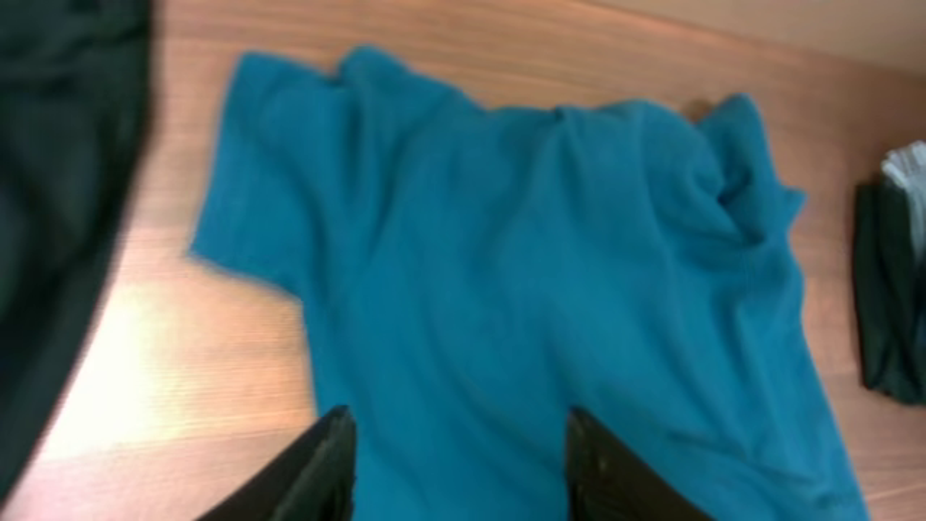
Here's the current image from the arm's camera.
fingertip approach distance the black garment at (73, 41) (centimetres):
24.5
the black garment at (73, 41) horizontal side vs hand:
left
wrist image vertical delta from the gripper axis to the black garment at (73, 41) (centimetres; use signs: + is up):
+6.8
end effector lateral offset to the blue T-shirt at (531, 259) (centimetres; positive means right):
+5.5
jaw tips to the blue T-shirt at (531, 259) forward along the gripper's axis (centimetres):
27.6
